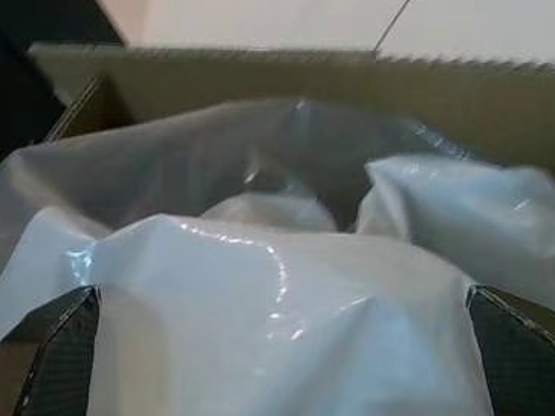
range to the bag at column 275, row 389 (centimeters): 9.4
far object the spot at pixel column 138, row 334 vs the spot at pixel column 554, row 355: spot at pixel column 138, row 334
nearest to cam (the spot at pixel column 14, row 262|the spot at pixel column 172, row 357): spot at pixel column 172, row 357
